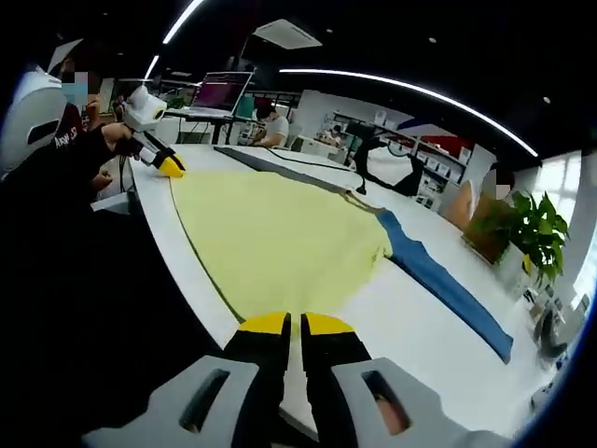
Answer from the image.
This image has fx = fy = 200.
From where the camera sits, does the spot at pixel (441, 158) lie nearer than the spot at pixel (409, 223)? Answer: no
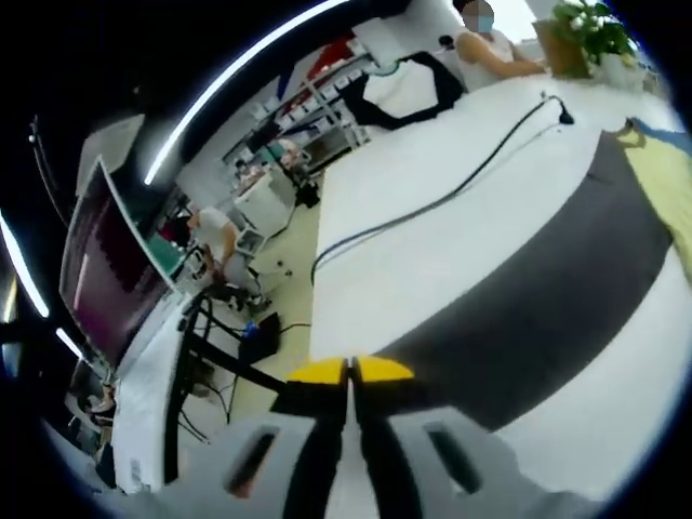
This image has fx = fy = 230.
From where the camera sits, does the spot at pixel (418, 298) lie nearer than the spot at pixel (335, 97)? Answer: yes
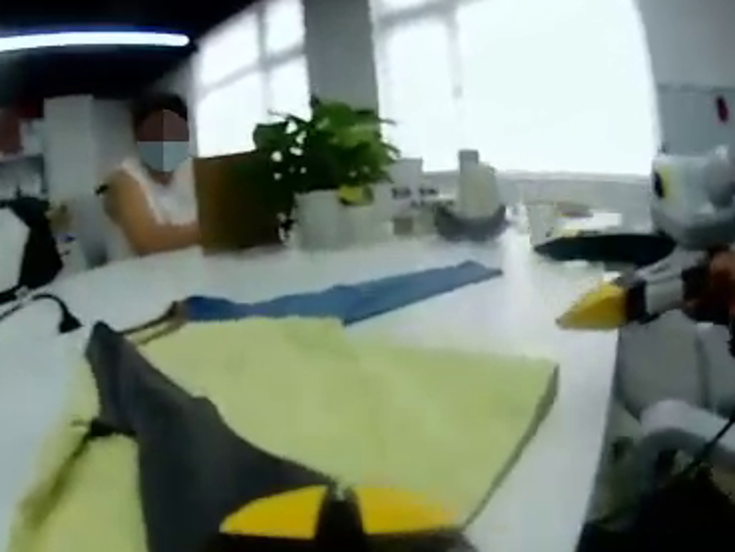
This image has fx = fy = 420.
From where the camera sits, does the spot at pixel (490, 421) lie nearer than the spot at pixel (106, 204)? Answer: yes
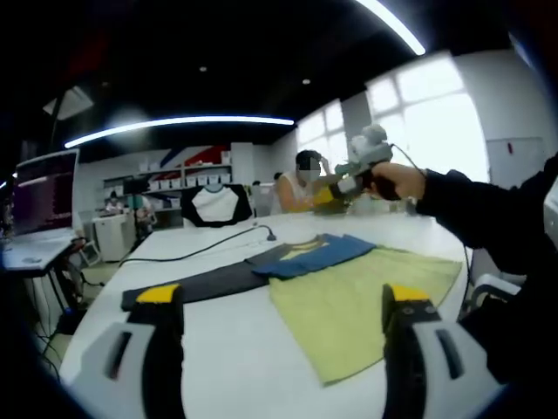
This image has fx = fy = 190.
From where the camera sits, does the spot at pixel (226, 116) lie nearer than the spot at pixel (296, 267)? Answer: no
